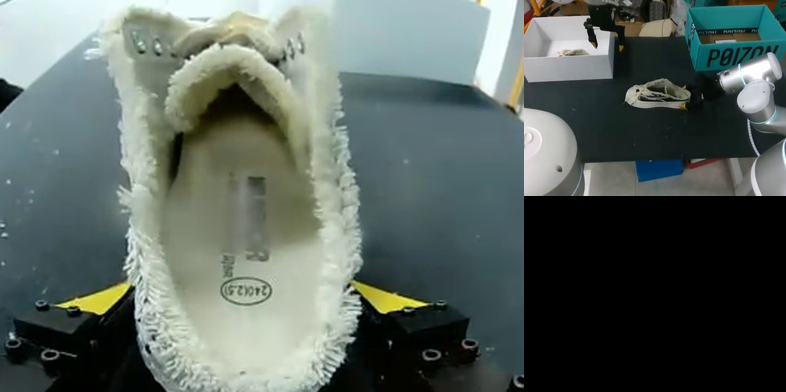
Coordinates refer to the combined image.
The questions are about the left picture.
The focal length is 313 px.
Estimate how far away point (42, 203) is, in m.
0.158
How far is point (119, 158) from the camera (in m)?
0.195
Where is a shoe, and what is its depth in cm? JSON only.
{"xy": [243, 123], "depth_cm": 15.4}
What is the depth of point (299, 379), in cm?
6.8
